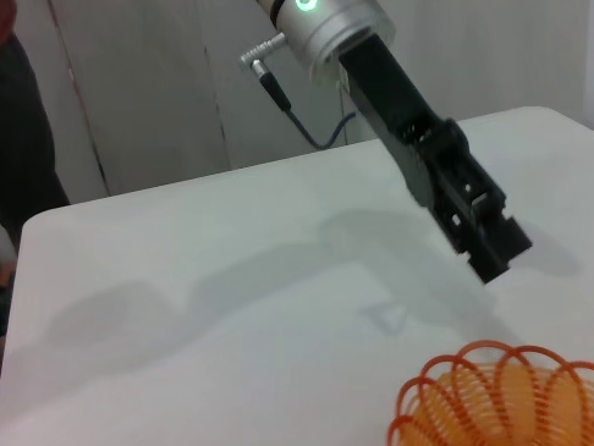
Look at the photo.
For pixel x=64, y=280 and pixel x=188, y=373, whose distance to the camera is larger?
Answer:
pixel x=64, y=280
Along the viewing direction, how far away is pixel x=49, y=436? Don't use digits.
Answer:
four hundred eighty-four millimetres
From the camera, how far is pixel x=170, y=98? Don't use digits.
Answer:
one thousand eight hundred ninety-three millimetres
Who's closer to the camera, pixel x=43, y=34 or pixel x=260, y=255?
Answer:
pixel x=260, y=255
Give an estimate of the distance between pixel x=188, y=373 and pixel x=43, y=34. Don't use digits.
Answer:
one thousand four hundred fifty-one millimetres
